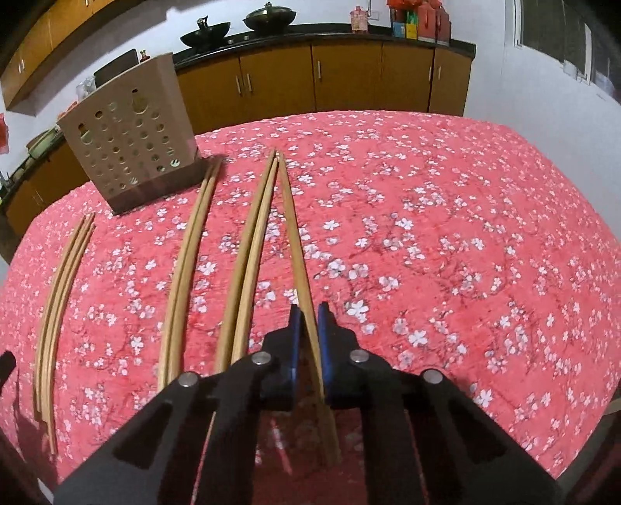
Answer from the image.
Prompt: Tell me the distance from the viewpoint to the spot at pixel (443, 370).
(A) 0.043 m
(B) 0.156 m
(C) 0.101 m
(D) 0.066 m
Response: C

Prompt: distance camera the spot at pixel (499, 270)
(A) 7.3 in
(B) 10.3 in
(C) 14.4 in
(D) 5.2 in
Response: D

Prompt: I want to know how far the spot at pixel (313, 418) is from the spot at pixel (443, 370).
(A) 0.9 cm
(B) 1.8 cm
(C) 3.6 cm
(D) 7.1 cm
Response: D

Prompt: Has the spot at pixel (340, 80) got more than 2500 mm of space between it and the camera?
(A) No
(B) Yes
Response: A

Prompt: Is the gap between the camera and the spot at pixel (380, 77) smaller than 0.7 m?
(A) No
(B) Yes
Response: A

